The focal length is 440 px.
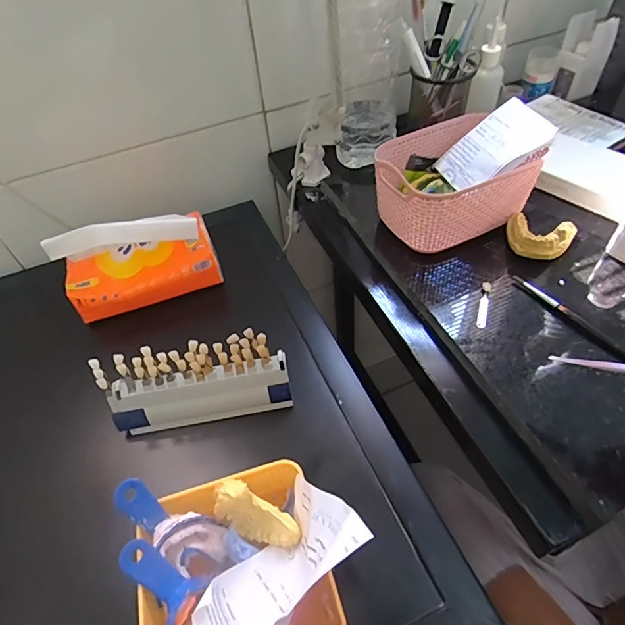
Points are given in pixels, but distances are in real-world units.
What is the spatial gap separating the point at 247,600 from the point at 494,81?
0.726 meters

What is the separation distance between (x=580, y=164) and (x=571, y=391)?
1.272 ft

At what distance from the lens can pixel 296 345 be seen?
51.2 centimetres

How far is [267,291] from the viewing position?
1.842 feet

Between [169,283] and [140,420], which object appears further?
[169,283]

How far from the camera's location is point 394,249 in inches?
21.68

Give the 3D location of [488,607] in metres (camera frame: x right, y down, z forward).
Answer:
(0.135, 0.227, 0.335)

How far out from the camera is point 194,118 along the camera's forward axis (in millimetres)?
687

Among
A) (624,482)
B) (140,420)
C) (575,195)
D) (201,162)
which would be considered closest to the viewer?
(624,482)

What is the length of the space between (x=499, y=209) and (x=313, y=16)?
302 millimetres

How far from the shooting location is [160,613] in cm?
31.5

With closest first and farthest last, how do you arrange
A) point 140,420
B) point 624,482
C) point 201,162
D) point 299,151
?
point 624,482 < point 140,420 < point 299,151 < point 201,162

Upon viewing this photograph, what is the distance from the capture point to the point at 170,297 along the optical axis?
54.6 centimetres

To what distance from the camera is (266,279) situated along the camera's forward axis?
565mm

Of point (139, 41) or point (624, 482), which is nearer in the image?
point (624, 482)

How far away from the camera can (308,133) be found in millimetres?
597

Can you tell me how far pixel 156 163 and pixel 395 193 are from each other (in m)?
0.462

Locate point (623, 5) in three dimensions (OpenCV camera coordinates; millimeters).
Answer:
(512, -506, 731)

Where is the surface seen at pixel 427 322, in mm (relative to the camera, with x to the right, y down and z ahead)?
(116, 11, 447)

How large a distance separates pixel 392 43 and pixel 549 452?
50.4 cm

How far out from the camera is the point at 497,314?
428mm

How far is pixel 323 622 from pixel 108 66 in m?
0.759

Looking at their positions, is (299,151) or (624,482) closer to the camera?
(624,482)
